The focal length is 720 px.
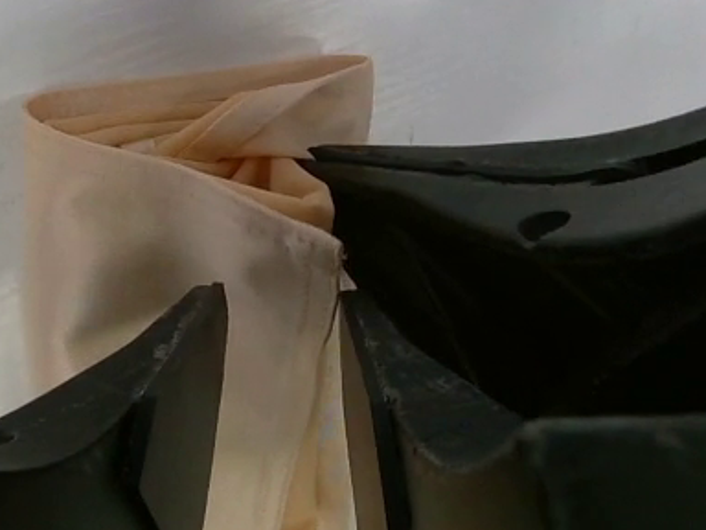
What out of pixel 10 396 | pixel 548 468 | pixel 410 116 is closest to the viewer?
pixel 548 468

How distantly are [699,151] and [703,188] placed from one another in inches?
0.82

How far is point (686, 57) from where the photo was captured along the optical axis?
0.873 feet

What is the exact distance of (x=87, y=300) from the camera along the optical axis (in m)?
0.162

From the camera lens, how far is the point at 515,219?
0.118 m

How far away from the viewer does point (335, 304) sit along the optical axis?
14.9cm

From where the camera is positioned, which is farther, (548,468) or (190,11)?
(190,11)

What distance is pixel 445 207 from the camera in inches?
5.13

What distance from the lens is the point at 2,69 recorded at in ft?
0.509

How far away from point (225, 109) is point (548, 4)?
0.120 metres

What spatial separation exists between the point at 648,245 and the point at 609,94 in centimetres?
17.9

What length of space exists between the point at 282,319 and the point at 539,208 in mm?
60

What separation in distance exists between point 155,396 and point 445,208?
6.5cm

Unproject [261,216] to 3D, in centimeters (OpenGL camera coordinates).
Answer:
(-1.8, 1.0, -14.3)

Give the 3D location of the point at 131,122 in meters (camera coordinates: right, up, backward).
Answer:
(-0.054, 0.035, -0.171)

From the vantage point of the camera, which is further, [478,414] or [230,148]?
[230,148]

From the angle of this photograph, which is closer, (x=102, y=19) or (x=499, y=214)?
(x=499, y=214)

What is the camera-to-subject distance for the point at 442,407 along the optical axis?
3.35 inches

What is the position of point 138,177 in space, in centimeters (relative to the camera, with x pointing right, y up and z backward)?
(-4.6, 1.9, -14.9)

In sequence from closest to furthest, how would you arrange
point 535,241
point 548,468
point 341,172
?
point 548,468
point 535,241
point 341,172

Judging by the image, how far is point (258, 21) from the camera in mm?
181

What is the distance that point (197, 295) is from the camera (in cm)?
13.4

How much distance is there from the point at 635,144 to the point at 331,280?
62 millimetres
